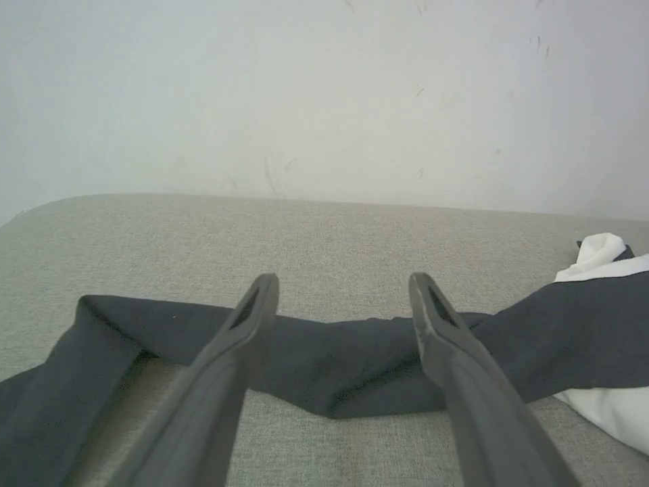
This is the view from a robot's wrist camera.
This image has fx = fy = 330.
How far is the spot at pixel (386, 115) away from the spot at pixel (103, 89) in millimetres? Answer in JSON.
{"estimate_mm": 430}
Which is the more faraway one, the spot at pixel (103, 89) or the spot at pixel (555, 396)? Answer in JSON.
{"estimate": "spot at pixel (103, 89)"}
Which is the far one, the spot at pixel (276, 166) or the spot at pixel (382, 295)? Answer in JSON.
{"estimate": "spot at pixel (276, 166)"}
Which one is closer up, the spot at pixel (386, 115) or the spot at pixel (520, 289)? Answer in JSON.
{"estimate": "spot at pixel (520, 289)"}
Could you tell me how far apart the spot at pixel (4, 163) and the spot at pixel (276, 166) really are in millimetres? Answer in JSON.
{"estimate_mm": 462}
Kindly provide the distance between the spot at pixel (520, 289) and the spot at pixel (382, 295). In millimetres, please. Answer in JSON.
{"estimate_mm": 122}
